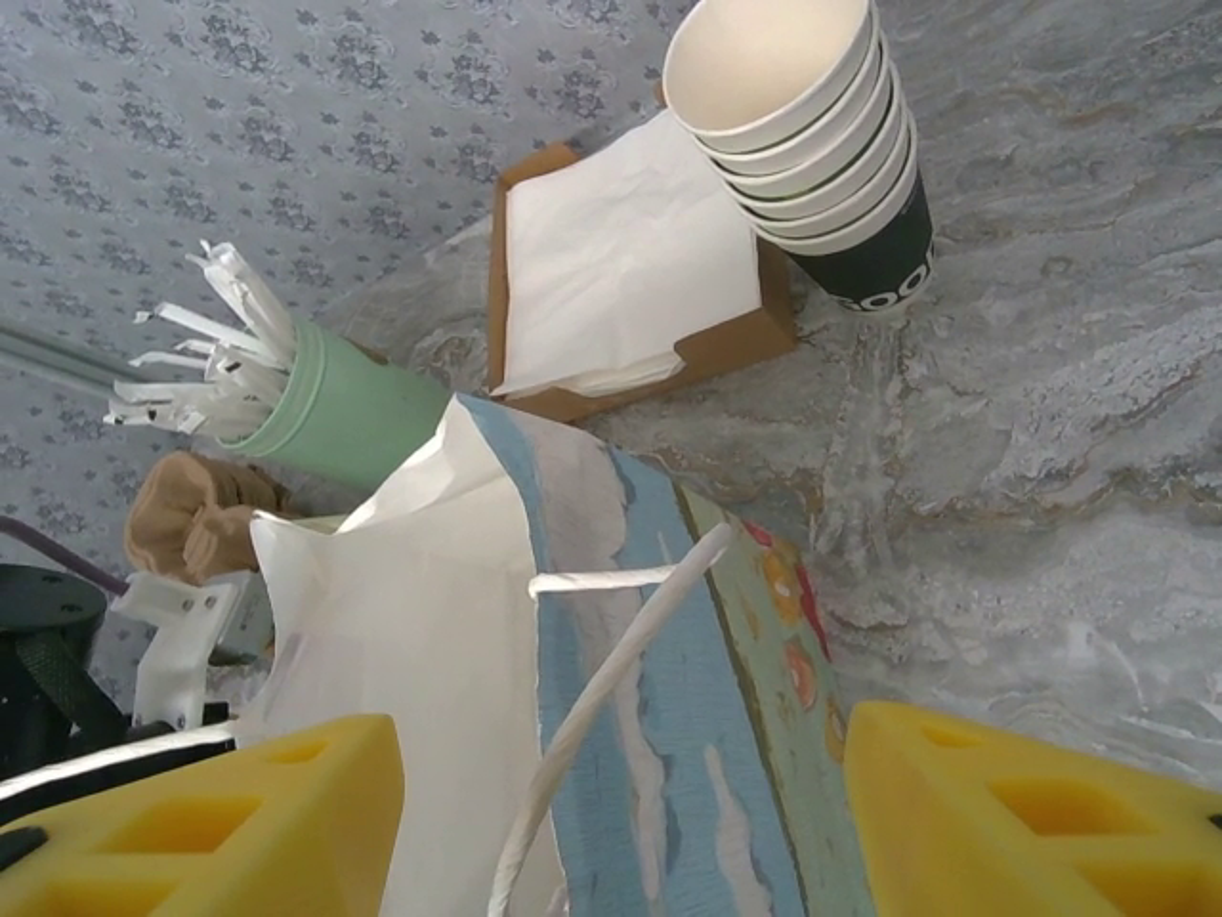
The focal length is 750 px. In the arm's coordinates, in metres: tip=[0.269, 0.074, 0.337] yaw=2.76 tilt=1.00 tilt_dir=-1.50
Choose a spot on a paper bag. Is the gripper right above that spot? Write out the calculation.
Paper bag: pixel (697, 803)
Spot straight below the gripper: (1016, 767)
Offset right in the image ≈ -0.065 m
Offset up in the image ≈ -0.010 m
Image right, in the arm's axes = (cos(yaw), sin(yaw)) = (cos(2.76), sin(2.76)) = (-0.928, 0.372)
Image up, in the arm's axes = (-sin(yaw), cos(yaw)) = (-0.372, -0.928)
Move = offset right · image right + offset up · image up = -0.065 · (-0.928, 0.372) + (-0.010) · (-0.372, -0.928) = (0.064, -0.015) m
Goal = tip + move = (0.269, 0.074) + (0.064, -0.015) = (0.333, 0.059) m
Distance to move = √(0.064² + (-0.015)²) = 0.066 m
Lined up (within 0.02 m)? 0.066 ≥ 0.02, so no
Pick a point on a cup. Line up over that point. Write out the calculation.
Cup: pixel (753, 67)
Spot straight below the gripper: (1016, 767)
Offset right in the image ≈ -0.024 m
Offset up in the image ≈ 0.296 m
Image right, in the arm's axes = (cos(yaw), sin(yaw)) = (cos(2.76), sin(2.76)) = (-0.928, 0.372)
Image up, in the arm's axes = (-sin(yaw), cos(yaw)) = (-0.372, -0.928)
Move = offset right · image right + offset up · image up = -0.024 · (-0.928, 0.372) + 0.296 · (-0.372, -0.928) = (-0.088, -0.284) m
Goal = tip + move = (0.269, 0.074) + (-0.088, -0.284) = (0.181, -0.210) m
Distance to move = √((-0.088)² + (-0.284)²) = 0.297 m
Lined up already (within 0.02 m)? 0.297 ≥ 0.02, so no
